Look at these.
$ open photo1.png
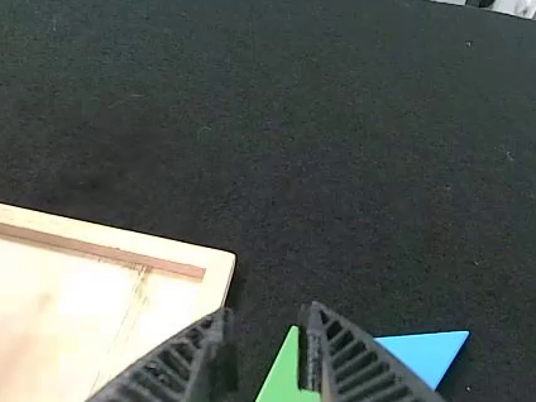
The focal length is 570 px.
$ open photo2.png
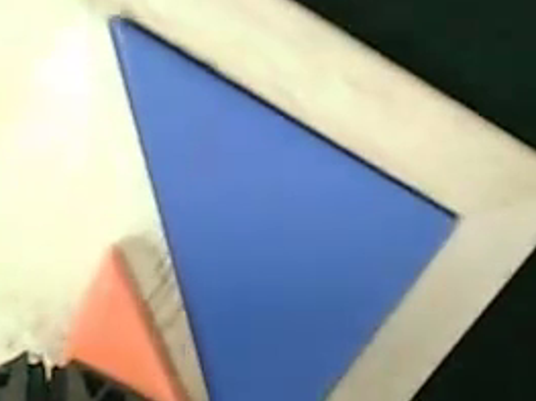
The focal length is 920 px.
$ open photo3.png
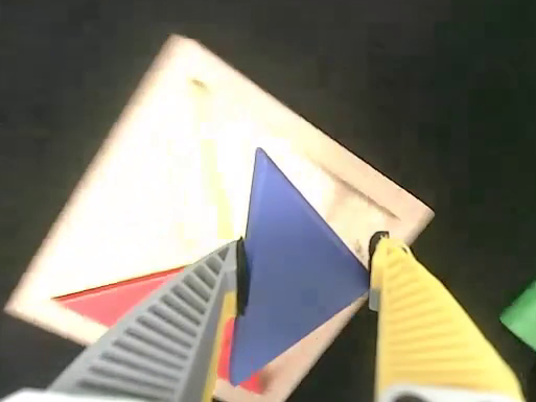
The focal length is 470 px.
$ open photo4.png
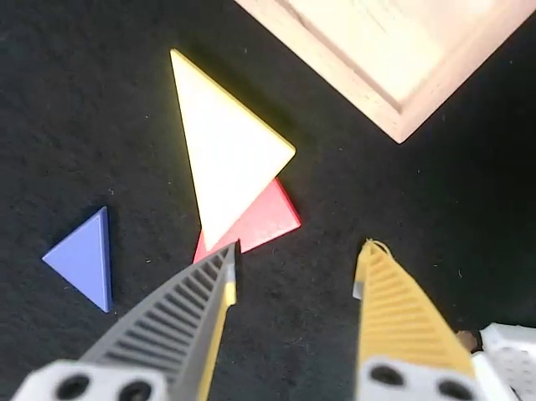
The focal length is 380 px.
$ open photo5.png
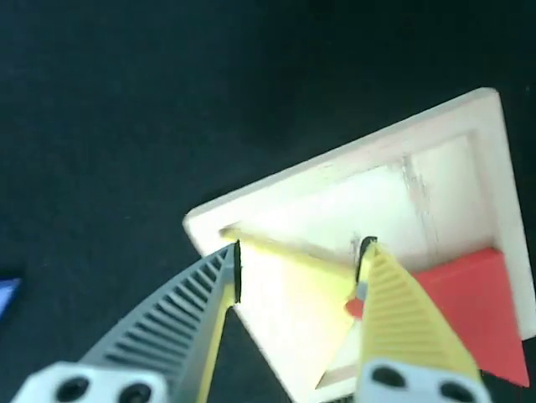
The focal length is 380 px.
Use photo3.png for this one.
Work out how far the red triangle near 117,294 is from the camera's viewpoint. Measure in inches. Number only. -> 7.2
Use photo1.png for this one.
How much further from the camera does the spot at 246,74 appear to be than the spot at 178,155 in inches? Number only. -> 2.0
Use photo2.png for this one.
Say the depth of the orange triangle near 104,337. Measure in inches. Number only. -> 4.6
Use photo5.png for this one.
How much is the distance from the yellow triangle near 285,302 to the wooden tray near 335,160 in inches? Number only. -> 2.6
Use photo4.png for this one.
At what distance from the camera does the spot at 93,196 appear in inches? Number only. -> 7.8
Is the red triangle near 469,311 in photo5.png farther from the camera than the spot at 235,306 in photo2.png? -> yes
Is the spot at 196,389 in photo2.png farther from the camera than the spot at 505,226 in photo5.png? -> no
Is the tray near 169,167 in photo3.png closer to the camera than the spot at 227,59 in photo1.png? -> yes
